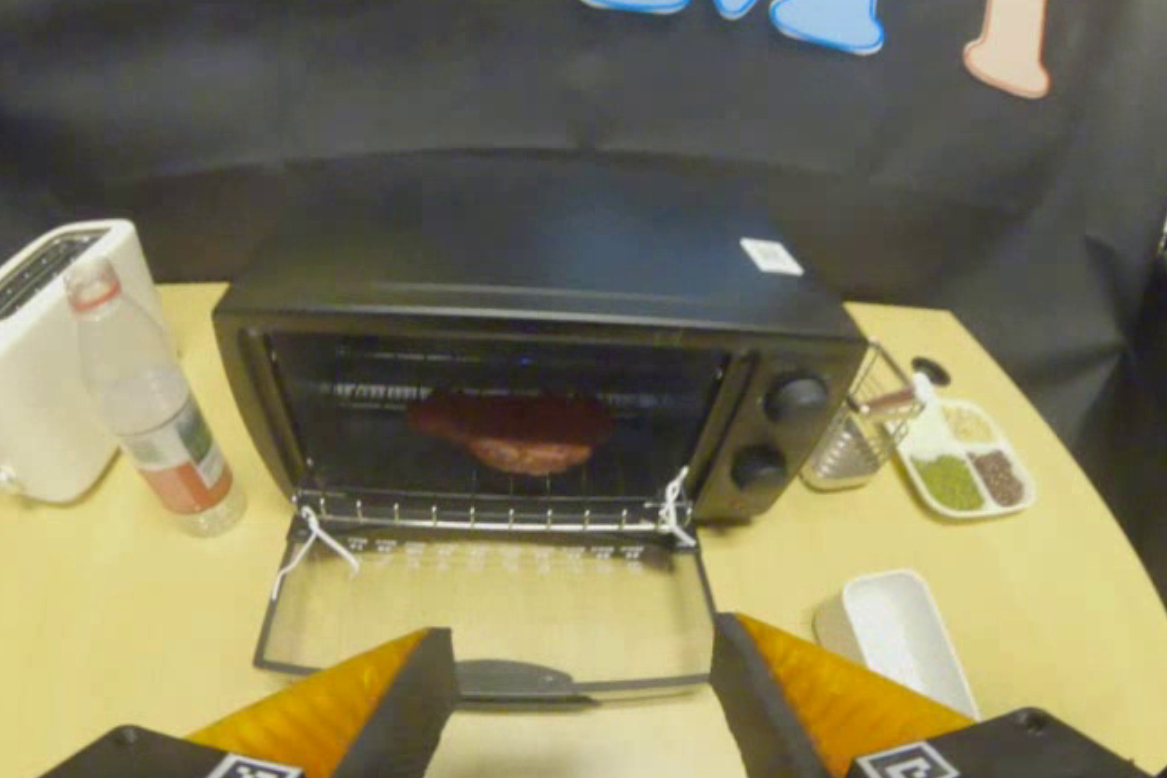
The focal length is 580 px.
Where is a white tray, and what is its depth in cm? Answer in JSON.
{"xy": [875, 620], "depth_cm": 33.0}
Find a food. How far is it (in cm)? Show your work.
Pixel: (531, 434)
Opposite edges: (416, 430), (605, 437)
Size in pixels = sqrt((605 - 416)^2 + (437 - 430)^2) = 189 px
Actual size ≈ 12.2 cm
Distance from the camera = focal length * actual size / size in pixels = 580 * 12.2 / 189 = 37.4 cm
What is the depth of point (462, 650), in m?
0.30
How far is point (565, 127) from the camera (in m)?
0.54
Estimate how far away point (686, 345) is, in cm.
28.1
